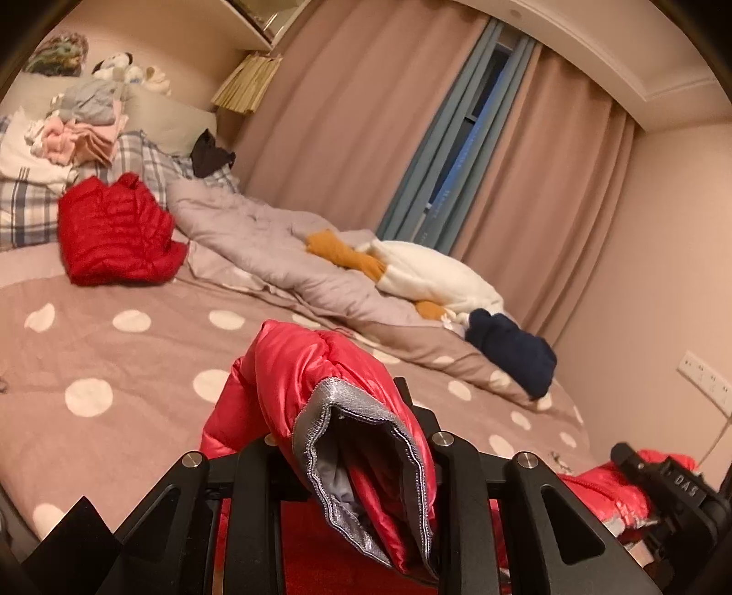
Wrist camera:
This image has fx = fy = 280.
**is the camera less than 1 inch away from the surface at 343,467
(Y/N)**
N.

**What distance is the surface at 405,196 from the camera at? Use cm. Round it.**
Looks like 129 centimeters.

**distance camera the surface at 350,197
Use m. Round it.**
1.34 meters, roughly.

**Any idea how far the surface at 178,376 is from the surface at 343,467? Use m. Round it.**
It's about 0.33 meters.

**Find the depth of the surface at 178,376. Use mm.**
It's 298 millimeters away.

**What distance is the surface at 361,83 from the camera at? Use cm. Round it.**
That's 112 centimeters.

